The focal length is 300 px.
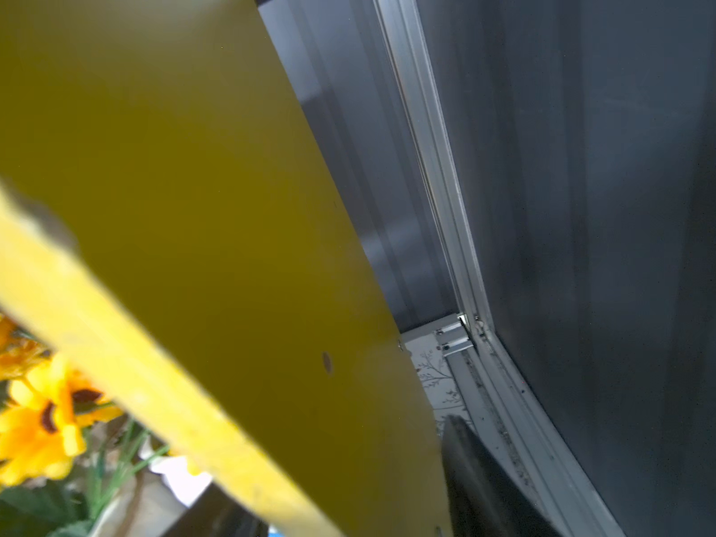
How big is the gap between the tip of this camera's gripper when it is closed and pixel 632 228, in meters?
0.12

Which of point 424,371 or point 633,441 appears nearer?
point 633,441

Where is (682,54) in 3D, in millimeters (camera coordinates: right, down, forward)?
(85, -53, 77)

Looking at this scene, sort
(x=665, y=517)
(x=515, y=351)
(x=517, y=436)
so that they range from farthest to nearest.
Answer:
(x=515, y=351) > (x=517, y=436) > (x=665, y=517)

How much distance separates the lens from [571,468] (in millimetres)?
271

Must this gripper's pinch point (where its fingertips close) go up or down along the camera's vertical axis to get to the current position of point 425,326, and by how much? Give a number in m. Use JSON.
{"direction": "down", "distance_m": 0.034}

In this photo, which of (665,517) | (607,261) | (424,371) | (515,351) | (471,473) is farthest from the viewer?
(424,371)

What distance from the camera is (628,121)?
99mm

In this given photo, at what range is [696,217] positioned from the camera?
0.289 ft

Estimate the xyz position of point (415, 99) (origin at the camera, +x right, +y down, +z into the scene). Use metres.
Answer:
(0.062, -0.170, 0.321)

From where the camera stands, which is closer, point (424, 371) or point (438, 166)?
point (438, 166)

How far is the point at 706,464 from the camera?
0.12 meters

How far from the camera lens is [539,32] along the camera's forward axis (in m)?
0.13

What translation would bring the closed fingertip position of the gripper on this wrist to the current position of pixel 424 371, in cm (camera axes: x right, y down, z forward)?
(8.5, 7.8, 30.2)

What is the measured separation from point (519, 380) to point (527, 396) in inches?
0.74

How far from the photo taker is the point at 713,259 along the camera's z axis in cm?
8.8

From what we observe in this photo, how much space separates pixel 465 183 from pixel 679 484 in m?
0.25

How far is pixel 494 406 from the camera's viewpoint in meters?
0.33

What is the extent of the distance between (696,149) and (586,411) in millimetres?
195

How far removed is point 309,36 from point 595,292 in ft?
1.09

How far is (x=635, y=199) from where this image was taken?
0.351 feet

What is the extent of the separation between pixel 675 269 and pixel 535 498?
0.26m

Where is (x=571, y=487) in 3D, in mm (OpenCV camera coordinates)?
(191, 183, 268)

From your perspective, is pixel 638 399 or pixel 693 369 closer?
pixel 693 369

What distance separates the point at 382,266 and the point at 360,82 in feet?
0.73

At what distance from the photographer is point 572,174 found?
0.14 meters

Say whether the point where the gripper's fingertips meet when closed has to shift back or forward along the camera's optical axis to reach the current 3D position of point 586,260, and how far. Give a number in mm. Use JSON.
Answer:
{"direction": "forward", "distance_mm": 53}
